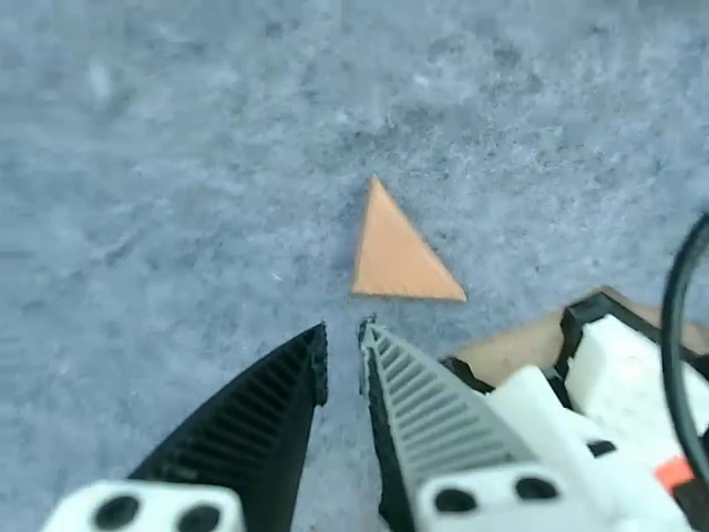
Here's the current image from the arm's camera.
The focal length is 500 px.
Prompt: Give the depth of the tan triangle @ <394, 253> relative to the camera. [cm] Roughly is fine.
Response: 14 cm

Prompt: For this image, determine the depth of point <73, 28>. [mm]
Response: 109 mm

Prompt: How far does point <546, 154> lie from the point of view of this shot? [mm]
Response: 136 mm

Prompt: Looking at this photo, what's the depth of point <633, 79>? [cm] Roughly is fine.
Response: 13 cm

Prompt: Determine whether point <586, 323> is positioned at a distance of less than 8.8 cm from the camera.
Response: No

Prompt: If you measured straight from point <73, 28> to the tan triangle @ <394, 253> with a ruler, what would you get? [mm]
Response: 94 mm

